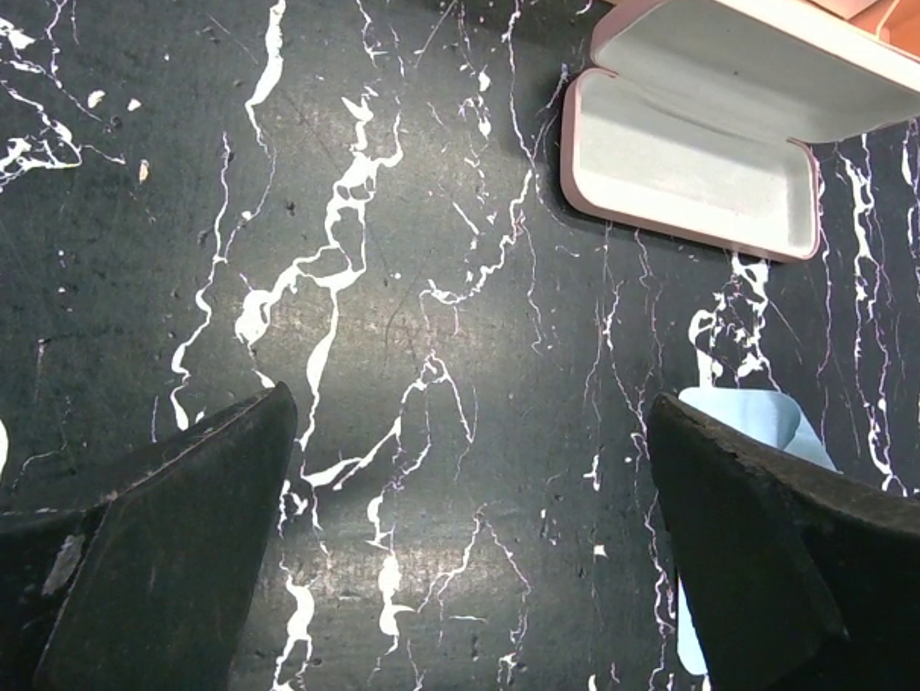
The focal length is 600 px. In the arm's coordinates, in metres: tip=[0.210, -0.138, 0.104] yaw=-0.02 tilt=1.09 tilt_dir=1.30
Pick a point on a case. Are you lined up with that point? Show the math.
Case: at (723, 75)
Going straight down, the gripper lands at: (371, 413)
Gap right in the picture ≈ 0.153 m
Gap up in the picture ≈ 0.158 m
Picture right, in the arm's axes = (cos(yaw), sin(yaw)) = (cos(-0.02), sin(-0.02)) = (1.000, -0.020)
Picture up, in the arm's axes = (-sin(yaw), cos(yaw)) = (0.020, 1.000)
Move = gap right × picture right + gap up × picture up = 0.153 × (1.000, -0.020) + 0.158 × (0.020, 1.000) = (0.156, 0.155) m
New position = tip + move = (0.210, -0.138) + (0.156, 0.155) = (0.366, 0.017) m
Distance to move = √(0.156² + 0.155²) = 0.220 m
Lined up (within 0.02 m)? 0.220 ≥ 0.02, so no
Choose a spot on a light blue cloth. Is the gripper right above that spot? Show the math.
Light blue cloth: at (767, 416)
Going straight down, the gripper lands at: (371, 413)
Gap right in the picture ≈ 0.216 m
Gap up in the picture ≈ 0.000 m
Picture right, in the arm's axes = (cos(yaw), sin(yaw)) = (cos(-0.02), sin(-0.02)) = (1.000, -0.020)
Picture up, in the arm's axes = (-sin(yaw), cos(yaw)) = (0.020, 1.000)
Move = gap right × picture right + gap up × picture up = 0.216 × (1.000, -0.020) + 0.000 × (0.020, 1.000) = (0.216, -0.004) m
New position = tip + move = (0.210, -0.138) + (0.216, -0.004) = (0.426, -0.142) m
Distance to move = √(0.216² + (-0.004)²) = 0.216 m
Lined up (within 0.02 m)? 0.216 ≥ 0.02, so no
